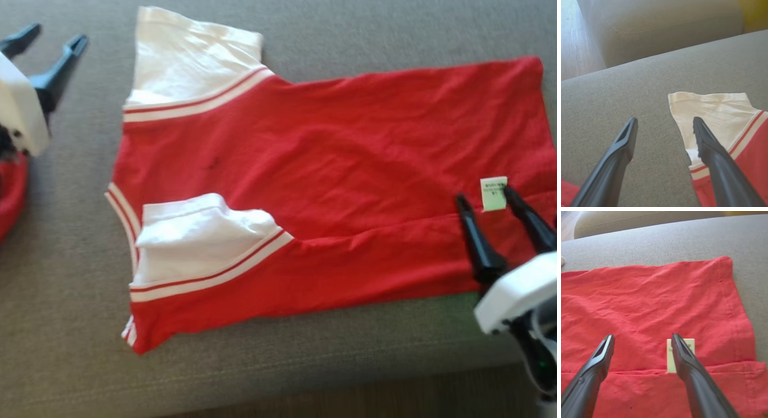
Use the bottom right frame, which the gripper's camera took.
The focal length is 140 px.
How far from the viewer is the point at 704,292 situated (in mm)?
190

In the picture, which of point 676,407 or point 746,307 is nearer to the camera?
point 676,407

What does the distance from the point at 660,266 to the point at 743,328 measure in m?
0.138

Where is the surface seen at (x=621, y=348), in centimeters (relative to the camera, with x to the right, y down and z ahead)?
(-4.7, 3.8, 15.2)

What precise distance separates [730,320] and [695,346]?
0.048 m

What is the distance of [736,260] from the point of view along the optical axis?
0.234 m

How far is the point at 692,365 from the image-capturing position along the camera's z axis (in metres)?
0.080

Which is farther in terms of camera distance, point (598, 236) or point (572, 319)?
point (598, 236)

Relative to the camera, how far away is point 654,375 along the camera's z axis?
0.447 ft

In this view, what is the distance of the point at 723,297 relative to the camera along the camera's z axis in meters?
0.186

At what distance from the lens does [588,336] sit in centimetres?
16.2

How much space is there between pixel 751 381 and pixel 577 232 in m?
0.684

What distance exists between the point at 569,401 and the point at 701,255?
0.251m

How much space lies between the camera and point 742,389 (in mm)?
125

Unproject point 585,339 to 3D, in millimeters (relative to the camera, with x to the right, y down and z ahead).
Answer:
(-97, 30, 160)

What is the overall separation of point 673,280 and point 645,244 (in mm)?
123

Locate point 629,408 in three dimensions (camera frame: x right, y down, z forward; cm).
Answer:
(-3.3, 8.9, 12.4)

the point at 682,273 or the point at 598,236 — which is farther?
the point at 598,236

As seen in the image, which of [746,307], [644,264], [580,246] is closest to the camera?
[746,307]

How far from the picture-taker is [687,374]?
0.262 feet

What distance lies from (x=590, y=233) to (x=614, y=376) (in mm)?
576

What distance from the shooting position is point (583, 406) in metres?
0.053

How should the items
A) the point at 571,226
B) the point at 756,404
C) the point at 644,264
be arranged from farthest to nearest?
the point at 571,226 > the point at 644,264 > the point at 756,404
